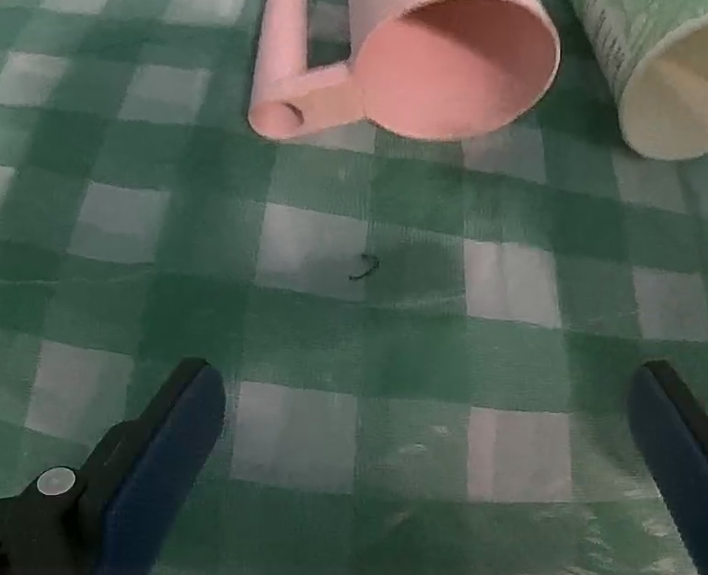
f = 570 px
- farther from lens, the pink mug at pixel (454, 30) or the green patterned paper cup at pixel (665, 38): the pink mug
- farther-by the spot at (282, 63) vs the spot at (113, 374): 3 cm
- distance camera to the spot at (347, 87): 19 cm
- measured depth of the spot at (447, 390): 18 cm
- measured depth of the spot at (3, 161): 19 cm
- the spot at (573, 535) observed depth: 16 cm
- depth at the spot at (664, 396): 9 cm
